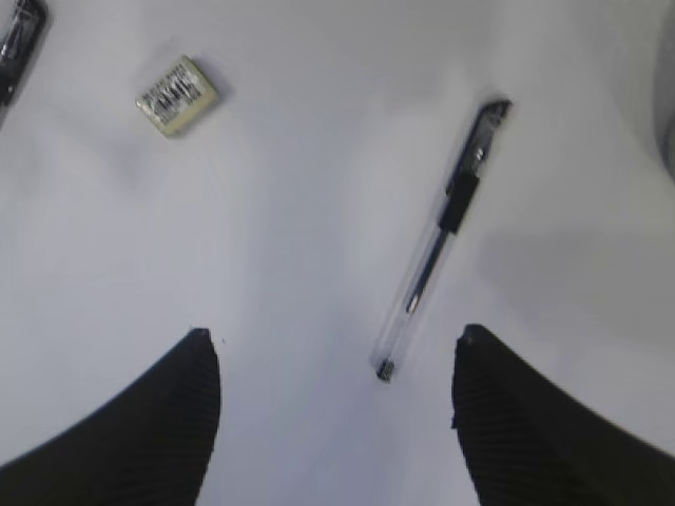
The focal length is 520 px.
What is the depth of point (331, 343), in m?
0.27
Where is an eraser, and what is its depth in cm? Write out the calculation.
Position in the image: (178, 95)
Edge pixels: (152, 122), (204, 75)
Apparent size = √((204 - 152)² + (122 - 75)²) = 70 px
Actual size ≈ 3.2 cm
Distance = focal length × actual size / apparent size = 520 × 3.2 / 70 = 23.8 cm
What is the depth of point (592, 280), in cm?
27.4
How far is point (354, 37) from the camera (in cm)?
25.1
